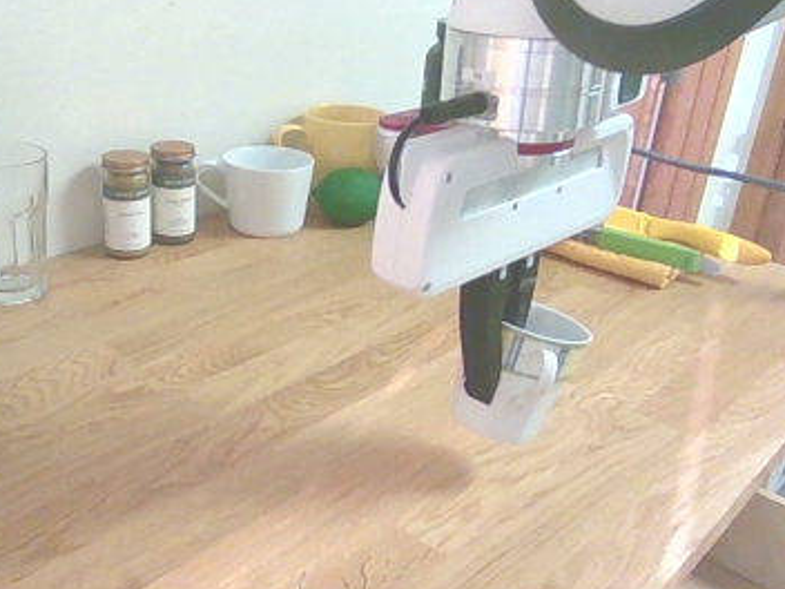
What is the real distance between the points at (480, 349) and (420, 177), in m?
0.15
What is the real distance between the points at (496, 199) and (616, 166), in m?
0.12
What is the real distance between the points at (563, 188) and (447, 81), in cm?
9.8
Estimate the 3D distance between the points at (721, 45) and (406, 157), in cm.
14.7
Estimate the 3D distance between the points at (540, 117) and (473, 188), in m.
0.05
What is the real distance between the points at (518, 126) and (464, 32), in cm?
5.8
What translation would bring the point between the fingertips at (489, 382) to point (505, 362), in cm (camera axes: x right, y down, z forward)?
0.7, -1.4, -1.2
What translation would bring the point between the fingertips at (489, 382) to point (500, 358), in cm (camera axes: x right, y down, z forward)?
0.1, -1.7, -2.2
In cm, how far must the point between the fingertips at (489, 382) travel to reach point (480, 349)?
3.3
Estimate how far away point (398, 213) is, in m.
0.43
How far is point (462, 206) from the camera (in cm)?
44.3
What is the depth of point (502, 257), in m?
0.48
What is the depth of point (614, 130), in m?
0.51
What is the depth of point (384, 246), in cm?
44.6
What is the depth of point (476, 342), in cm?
52.9
